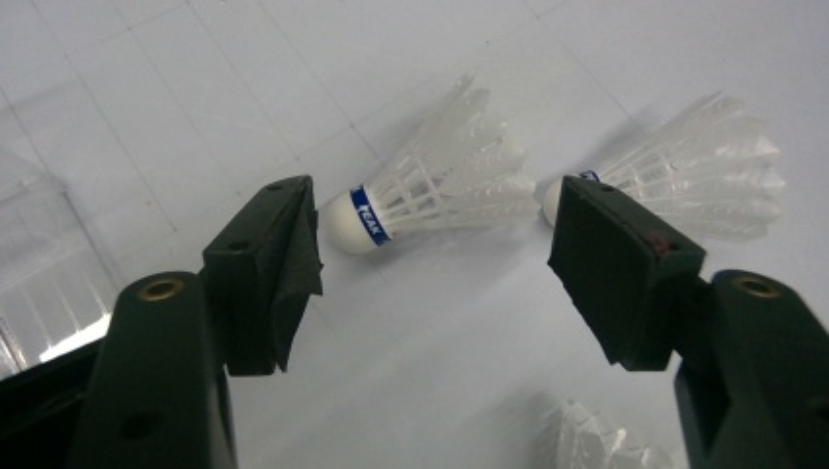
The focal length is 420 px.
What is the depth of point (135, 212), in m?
0.180
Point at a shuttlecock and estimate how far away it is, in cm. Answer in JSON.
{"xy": [700, 176], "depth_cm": 16.2}
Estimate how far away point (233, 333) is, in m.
0.078
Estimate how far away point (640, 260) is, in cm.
7.7
